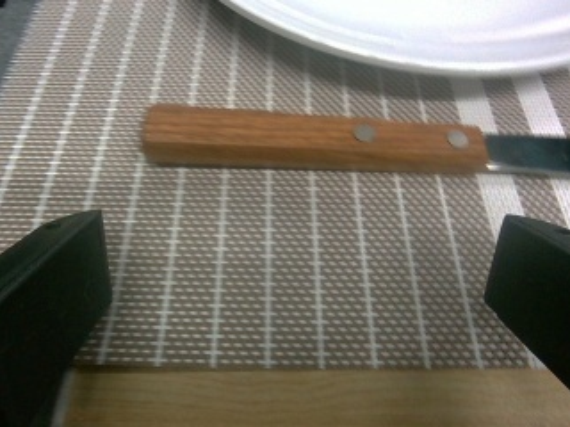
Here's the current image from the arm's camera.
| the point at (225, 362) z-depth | 9.1 centimetres |
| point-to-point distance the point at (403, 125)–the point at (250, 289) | 6.4 centimetres |
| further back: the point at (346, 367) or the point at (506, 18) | the point at (506, 18) |
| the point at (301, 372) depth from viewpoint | 9.1 centimetres |
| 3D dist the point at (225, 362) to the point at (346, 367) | 2.9 centimetres |
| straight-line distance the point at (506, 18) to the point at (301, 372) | 15.2 centimetres |
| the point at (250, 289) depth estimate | 9.9 centimetres |
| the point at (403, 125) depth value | 11.4 centimetres |
